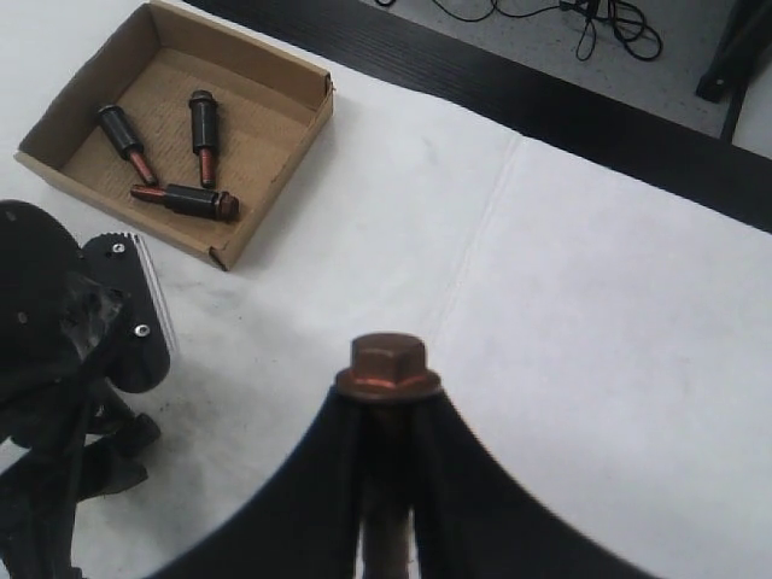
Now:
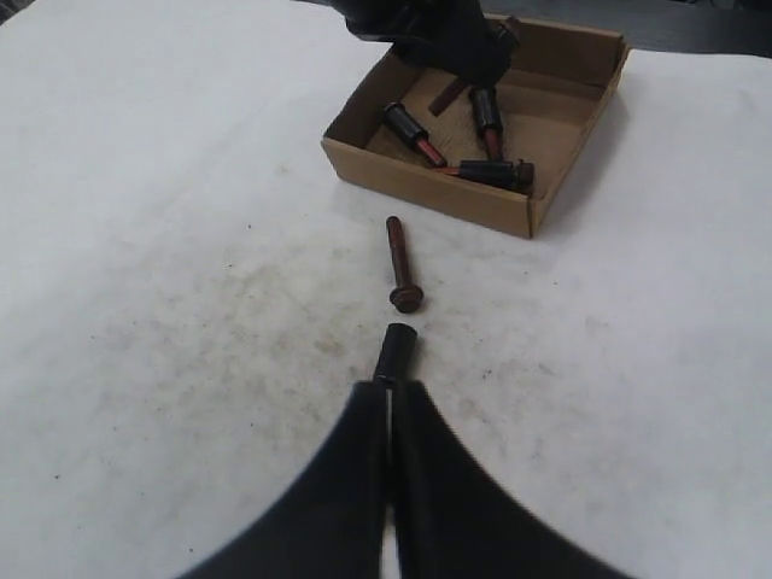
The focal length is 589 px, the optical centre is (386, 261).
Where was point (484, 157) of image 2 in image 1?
[196, 179]
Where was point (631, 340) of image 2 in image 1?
[291, 377]
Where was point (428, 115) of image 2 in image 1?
[150, 117]
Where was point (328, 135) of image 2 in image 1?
[24, 148]
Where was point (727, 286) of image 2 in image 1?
[376, 330]
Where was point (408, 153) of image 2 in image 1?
[122, 163]
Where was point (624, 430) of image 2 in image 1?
[268, 458]
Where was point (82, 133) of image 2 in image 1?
out of view
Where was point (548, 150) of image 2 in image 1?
[259, 176]
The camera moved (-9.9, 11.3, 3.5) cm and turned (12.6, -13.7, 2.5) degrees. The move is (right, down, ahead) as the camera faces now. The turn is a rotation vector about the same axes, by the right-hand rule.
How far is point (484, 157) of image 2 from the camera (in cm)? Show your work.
In image 1: (196, 179)
Lens distortion: small
With the camera's turn undone = (196, 179) rotated by (-12.6, 13.7, -2.5) degrees = (344, 315)
Parallax in y = 315 - 157 = 158 px
Pixels from centre = 315 - 261 = 54 px
Depth = (focal length * move down - pixels from centre * move ahead) / parallax = (589 * 11.3 - 54 * 3.5) / 158 = (6655.7 - 189) / 158 = 6466.7 / 158 = 40.9 cm
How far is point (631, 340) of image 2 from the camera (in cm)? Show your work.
In image 1: (291, 377)
Lens distortion: small
With the camera's turn undone = (291, 377) rotated by (-12.6, 13.7, -2.5) degrees = (440, 520)
Parallax in x = 440 - 631 = -191 px
Pixels from centre = 440 - 386 = 54 px
Depth = (focal length * move right - pixels from centre * move ahead) / parallax = (589 * (-9.9) - 54 * 3.5) / (-191) = (-5831.1 - 189) / (-191) = -6020.1 / (-191) = 31.5 cm
